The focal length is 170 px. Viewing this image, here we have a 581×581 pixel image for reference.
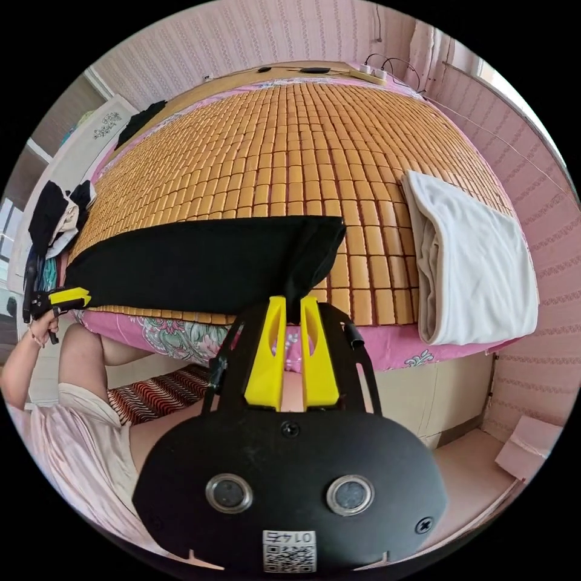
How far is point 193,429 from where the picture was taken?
41mm

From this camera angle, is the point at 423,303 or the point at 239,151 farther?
the point at 239,151

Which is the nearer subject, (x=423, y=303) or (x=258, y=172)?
(x=423, y=303)

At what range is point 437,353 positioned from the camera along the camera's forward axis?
6.58 inches

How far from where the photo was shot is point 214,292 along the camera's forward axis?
19.0cm

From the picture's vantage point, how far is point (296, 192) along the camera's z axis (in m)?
0.207

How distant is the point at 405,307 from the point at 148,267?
35.8cm

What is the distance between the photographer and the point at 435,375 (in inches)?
23.31

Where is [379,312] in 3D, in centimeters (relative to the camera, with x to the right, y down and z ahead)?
(9.5, 1.6, 16.8)

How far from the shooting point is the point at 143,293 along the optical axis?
8.06 inches

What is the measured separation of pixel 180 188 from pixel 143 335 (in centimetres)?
28.0

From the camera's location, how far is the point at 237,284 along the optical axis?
0.187 m

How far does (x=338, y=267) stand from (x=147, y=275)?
0.902ft

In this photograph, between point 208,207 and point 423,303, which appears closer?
point 423,303

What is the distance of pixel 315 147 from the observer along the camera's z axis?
21.9cm

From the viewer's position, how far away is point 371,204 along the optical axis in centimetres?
18.7

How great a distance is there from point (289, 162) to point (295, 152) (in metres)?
0.027

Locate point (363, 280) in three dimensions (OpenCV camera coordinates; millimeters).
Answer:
(80, -19, 176)

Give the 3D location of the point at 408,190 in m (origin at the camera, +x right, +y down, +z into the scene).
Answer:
(0.163, -0.149, 0.174)

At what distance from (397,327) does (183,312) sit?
0.270 metres

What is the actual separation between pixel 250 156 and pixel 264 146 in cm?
3.5
